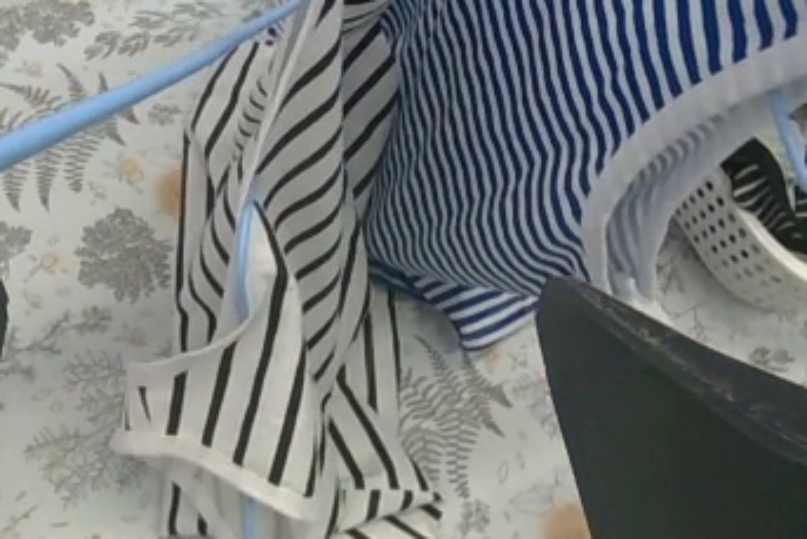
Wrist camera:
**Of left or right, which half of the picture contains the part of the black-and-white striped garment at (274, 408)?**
left

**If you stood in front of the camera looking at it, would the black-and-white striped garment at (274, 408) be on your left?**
no

